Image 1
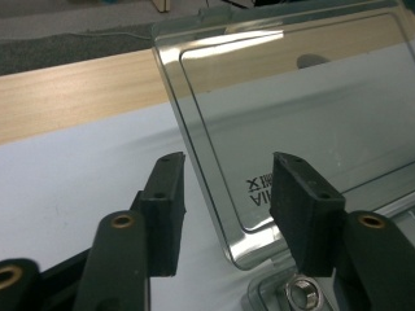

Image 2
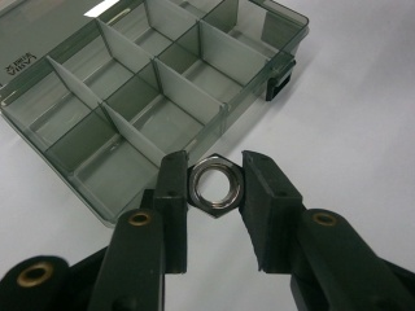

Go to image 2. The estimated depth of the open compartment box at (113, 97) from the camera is 18.5 centimeters.
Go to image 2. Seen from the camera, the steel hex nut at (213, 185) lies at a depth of 20.0 centimeters.
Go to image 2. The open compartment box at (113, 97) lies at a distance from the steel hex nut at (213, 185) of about 9.1 centimeters.
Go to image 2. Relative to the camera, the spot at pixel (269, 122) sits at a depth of 21.9 centimeters.
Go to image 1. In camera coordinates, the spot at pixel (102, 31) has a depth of 136.5 centimeters.
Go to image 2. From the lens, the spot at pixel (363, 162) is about 20.5 centimeters away.
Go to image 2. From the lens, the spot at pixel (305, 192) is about 19.7 centimeters away.
